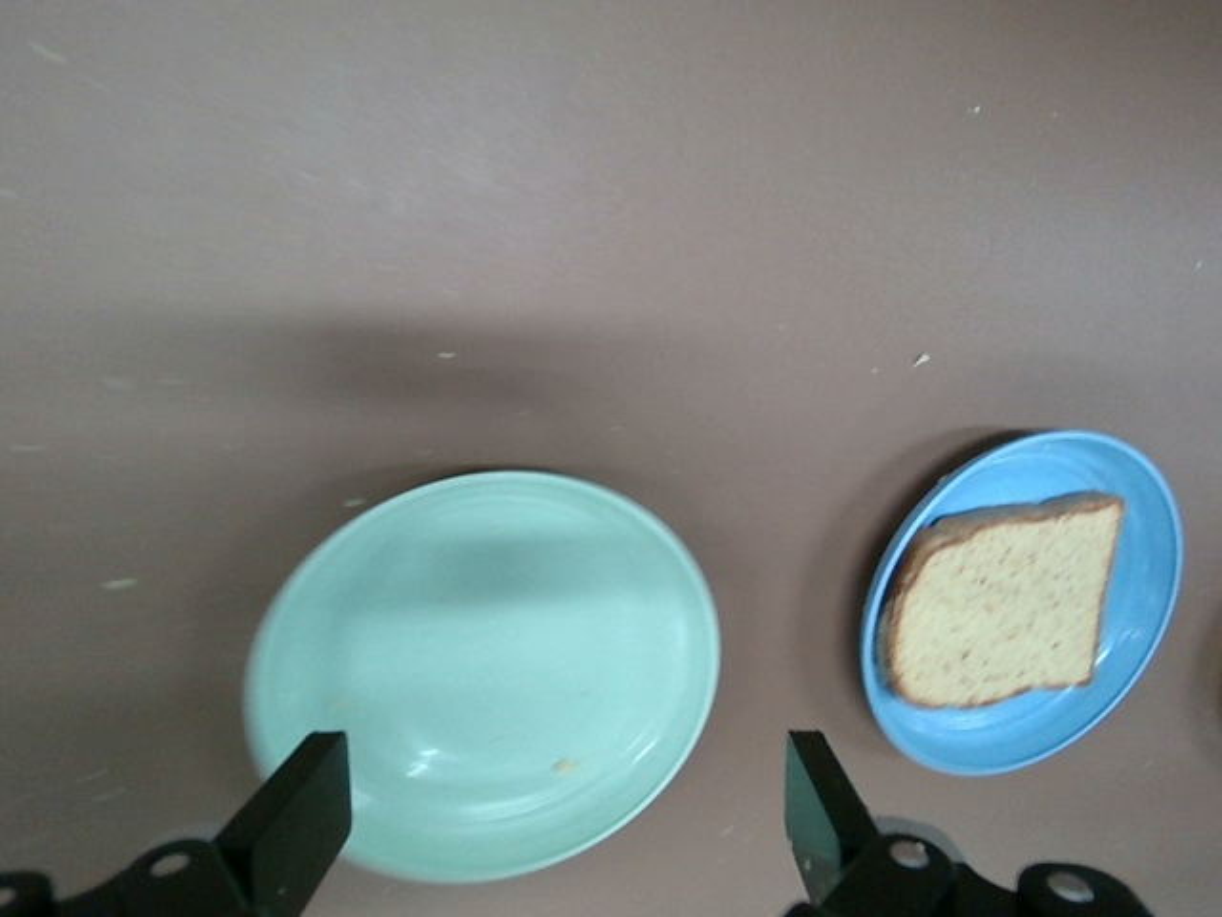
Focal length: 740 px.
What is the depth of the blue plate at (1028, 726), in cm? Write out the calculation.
Actual size ≈ 20.4 cm
Opposite edges: (901, 750), (1138, 453)
Apparent size = √((1138 - 901)² + (750 - 453)²) = 380 px
Distance = focal length × actual size / apparent size = 740 × 20.4 / 380 = 39.7 cm
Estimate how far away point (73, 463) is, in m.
0.28
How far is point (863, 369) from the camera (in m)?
0.35
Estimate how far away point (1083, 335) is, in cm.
38.4
